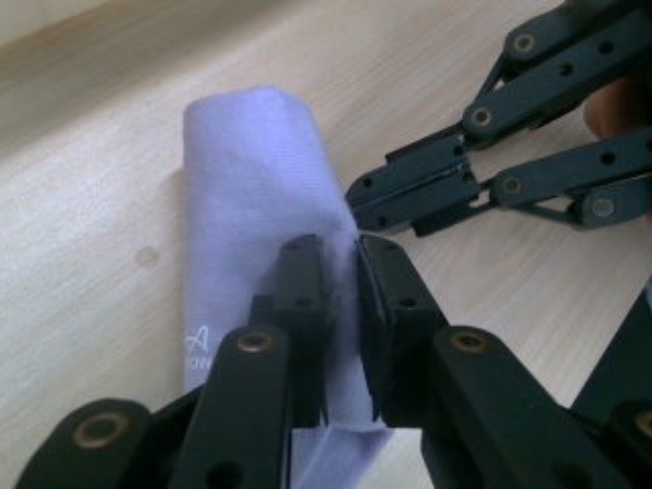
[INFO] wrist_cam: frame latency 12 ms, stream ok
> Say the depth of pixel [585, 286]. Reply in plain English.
Roughly 8.0 inches.
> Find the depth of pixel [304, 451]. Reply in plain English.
It's 3.6 inches away.
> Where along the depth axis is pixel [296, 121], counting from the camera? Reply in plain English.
The depth is 3.5 inches.
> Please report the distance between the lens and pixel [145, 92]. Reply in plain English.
About 5.2 inches.
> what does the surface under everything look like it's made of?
It looks like pale wood or a wood-effect laminate.
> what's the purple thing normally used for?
It looks like a towel, so it's normally used for drying or wiping things.
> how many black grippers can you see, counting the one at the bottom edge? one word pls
Two
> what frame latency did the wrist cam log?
The log shows a frame latency of 12 ms.
